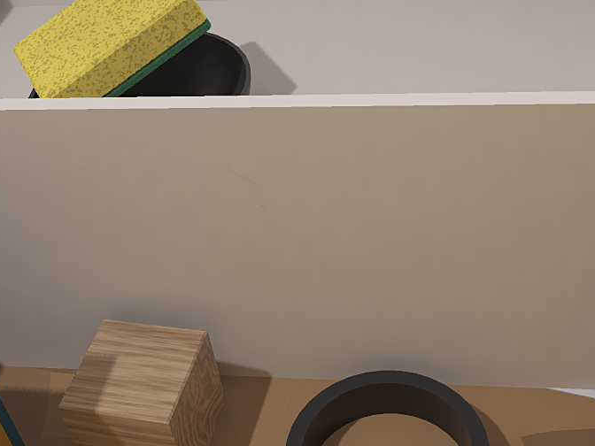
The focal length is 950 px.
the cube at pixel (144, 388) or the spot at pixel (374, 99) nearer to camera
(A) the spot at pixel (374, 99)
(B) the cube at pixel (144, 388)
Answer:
(A) the spot at pixel (374, 99)
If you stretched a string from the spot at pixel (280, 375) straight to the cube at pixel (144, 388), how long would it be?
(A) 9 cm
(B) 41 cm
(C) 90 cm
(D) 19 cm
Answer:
(A) 9 cm
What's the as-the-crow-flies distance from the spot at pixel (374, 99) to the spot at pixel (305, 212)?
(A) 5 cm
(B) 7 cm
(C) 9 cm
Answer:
(B) 7 cm
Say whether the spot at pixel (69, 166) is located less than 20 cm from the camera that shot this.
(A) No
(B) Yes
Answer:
(A) No
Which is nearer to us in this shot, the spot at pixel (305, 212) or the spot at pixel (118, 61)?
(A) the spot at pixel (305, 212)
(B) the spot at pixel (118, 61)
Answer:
(A) the spot at pixel (305, 212)
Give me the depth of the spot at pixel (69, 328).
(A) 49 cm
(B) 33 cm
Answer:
(A) 49 cm
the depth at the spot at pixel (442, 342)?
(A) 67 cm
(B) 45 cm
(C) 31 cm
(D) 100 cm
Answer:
(B) 45 cm
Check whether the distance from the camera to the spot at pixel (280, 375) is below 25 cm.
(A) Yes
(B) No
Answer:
(B) No
